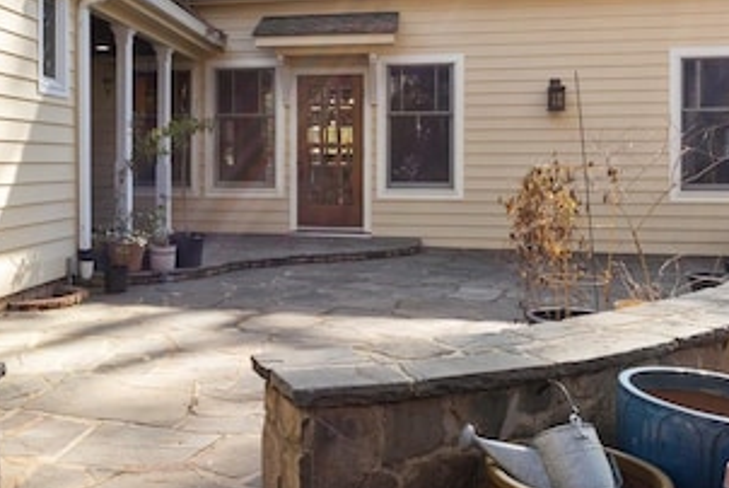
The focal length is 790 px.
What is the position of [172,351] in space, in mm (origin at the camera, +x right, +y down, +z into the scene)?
(-1081, 600, 4387)

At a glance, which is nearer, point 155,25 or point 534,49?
point 155,25

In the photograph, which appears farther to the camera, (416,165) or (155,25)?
(416,165)

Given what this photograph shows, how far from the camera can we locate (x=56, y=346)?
439 cm

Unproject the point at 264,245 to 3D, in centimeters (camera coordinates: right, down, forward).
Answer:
(-111, 1, 860)

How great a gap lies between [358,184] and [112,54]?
3498mm

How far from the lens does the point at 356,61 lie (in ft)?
30.4

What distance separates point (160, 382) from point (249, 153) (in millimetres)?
6001

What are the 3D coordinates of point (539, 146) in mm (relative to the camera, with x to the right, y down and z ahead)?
(1895, -1111, 9183)

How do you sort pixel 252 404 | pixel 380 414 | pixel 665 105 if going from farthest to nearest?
pixel 665 105, pixel 252 404, pixel 380 414

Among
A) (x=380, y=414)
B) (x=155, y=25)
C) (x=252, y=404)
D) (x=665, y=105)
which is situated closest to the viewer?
(x=380, y=414)

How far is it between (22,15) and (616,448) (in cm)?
482

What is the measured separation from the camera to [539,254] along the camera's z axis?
5.01m

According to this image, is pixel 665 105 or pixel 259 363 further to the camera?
pixel 665 105

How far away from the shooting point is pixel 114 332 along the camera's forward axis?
482cm

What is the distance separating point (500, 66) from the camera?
9121 mm

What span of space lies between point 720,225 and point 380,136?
3.68 meters

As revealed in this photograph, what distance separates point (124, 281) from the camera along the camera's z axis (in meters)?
6.26

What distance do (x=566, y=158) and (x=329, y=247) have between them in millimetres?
2857

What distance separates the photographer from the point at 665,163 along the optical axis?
9207 millimetres

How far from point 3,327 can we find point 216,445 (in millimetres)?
2558

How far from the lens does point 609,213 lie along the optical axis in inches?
364

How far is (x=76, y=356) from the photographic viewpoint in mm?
4196
